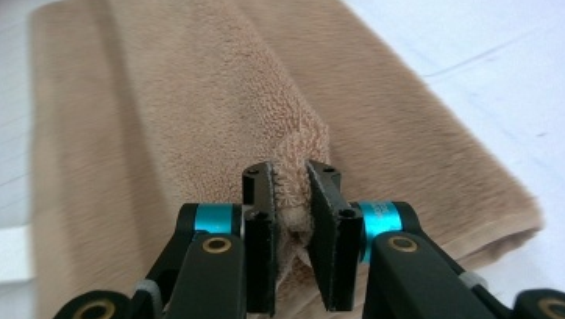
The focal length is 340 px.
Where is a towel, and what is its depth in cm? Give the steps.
Position in the image: (180, 91)
Opposite edges: (31, 178), (514, 178)
Apparent size = 514 − 31 = 483 px
Actual size ≈ 25.3 cm
Depth = focal length × actual size / apparent size = 340 × 25.3 / 483 = 17.8 cm
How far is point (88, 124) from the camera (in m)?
0.226
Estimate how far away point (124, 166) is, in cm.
20.1
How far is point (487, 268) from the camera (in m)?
0.144
